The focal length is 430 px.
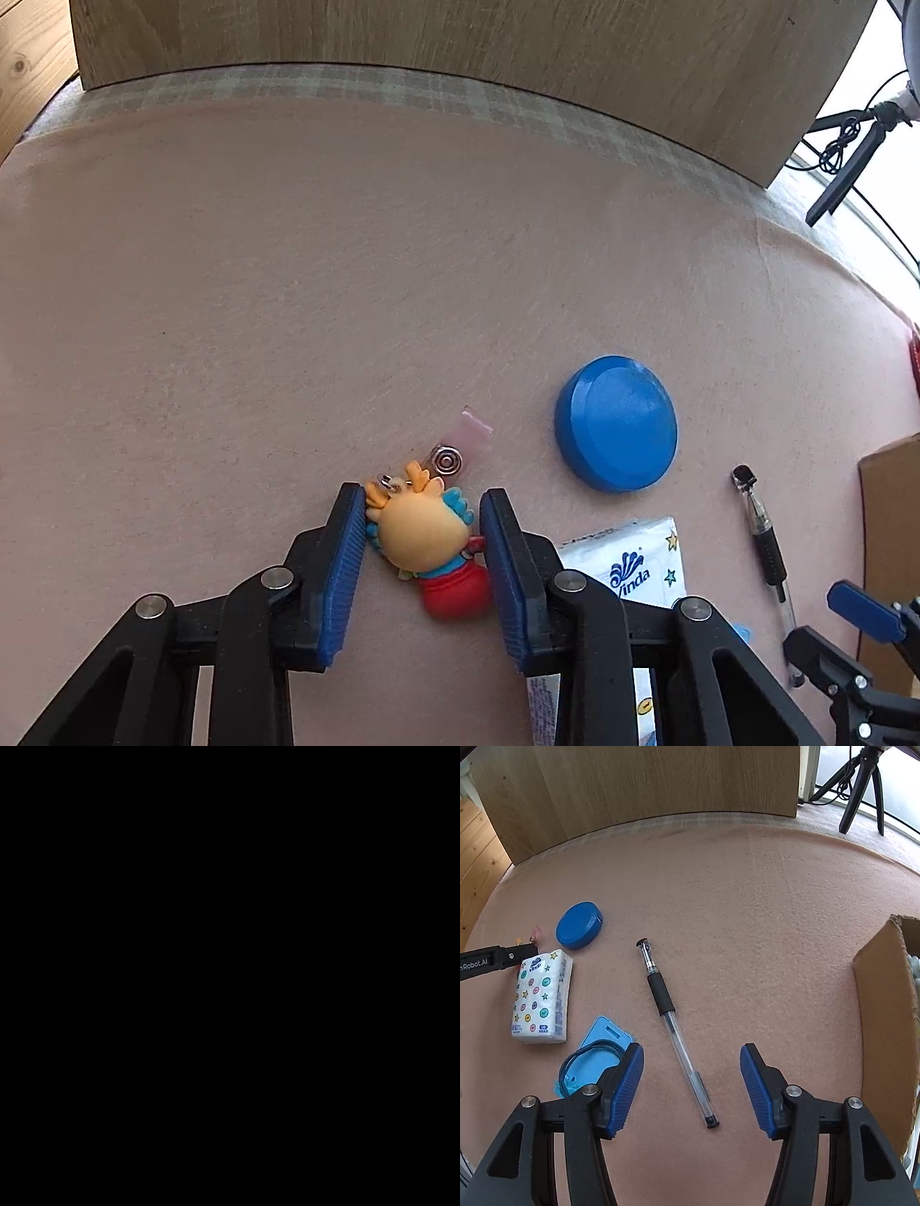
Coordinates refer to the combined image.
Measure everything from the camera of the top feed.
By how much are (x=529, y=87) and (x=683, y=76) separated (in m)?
0.116

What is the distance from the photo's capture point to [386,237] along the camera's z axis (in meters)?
0.161

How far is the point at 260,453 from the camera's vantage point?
120 mm

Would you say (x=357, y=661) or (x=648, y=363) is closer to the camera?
(x=357, y=661)

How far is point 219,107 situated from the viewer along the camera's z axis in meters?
0.169

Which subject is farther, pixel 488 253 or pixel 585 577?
pixel 488 253

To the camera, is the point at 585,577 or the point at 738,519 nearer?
the point at 585,577

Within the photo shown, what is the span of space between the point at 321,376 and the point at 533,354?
0.250ft

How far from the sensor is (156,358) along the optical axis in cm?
12.0

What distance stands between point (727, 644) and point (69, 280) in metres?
0.231

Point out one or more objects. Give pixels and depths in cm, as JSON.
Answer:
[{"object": "small cartoon figure keychain", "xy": [431, 547], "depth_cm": 10.6}, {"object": "blue round lid", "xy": [617, 424], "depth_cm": 14.2}]

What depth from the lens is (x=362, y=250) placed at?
0.510 ft

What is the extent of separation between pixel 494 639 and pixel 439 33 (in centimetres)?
29.6

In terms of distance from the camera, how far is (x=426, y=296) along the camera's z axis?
0.510 ft

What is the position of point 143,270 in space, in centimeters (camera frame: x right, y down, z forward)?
(-12.0, -4.1, 12.9)

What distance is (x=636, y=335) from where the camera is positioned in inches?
6.92

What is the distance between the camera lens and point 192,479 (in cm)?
11.1

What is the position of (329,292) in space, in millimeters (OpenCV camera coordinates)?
(-46, -29, 146)
